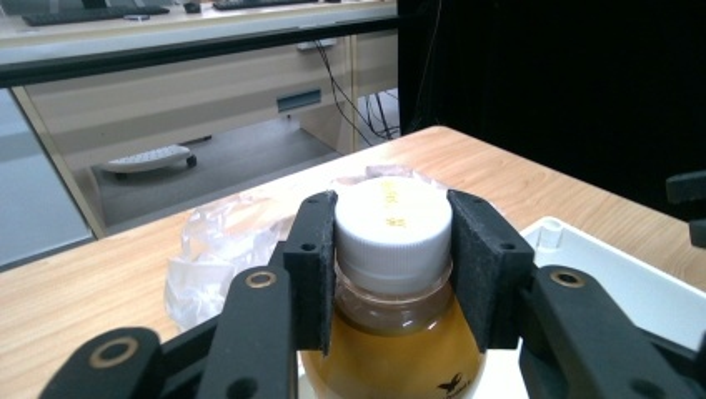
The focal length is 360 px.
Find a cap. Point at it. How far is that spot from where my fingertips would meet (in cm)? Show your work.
Where the fingertips would meet: pixel (384, 223), depth ≈ 11.4 cm
Cap: pixel (393, 211), depth ≈ 9.0 cm
Forward = object depth − fingertip depth = 9.0 − 11.4 = -2.4 cm
Right of the fingertips ≈ 0.0 cm
Down from the fingertips ≈ -0.4 cm
Total distance = √(forward² + right² + down²) = √((-2.4)² + 0.0² + (-0.4)²) = 2.4 cm
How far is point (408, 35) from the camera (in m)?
1.432
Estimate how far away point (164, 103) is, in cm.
129.5
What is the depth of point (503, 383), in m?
0.290
